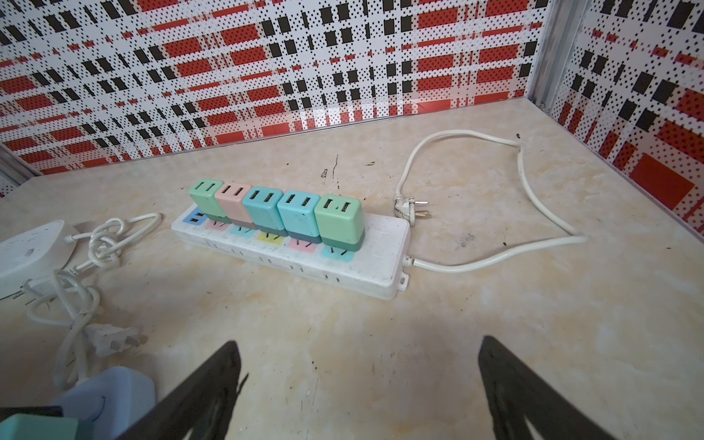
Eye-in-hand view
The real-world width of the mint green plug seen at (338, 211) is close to 46 millimeters.
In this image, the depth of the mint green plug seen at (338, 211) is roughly 221 millimeters.
